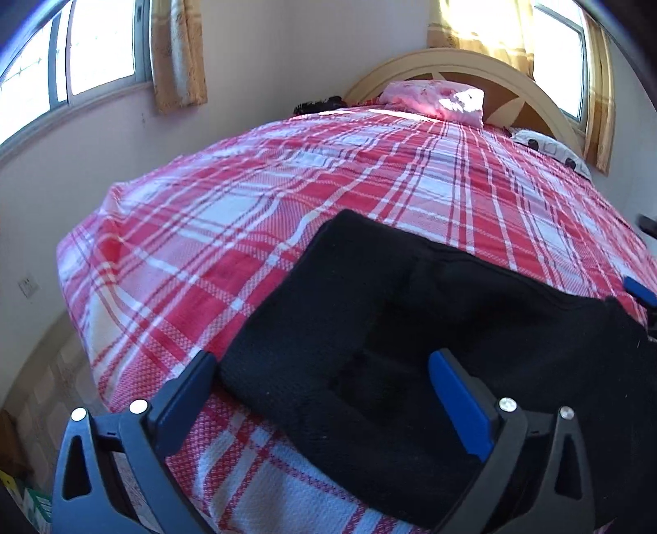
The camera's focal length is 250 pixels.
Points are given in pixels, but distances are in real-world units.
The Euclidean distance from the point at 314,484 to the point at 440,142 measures 22.3 inches.
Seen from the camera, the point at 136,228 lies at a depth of 7.8 inches.
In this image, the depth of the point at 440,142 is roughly 16.7 inches.
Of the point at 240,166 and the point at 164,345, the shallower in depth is the point at 164,345.
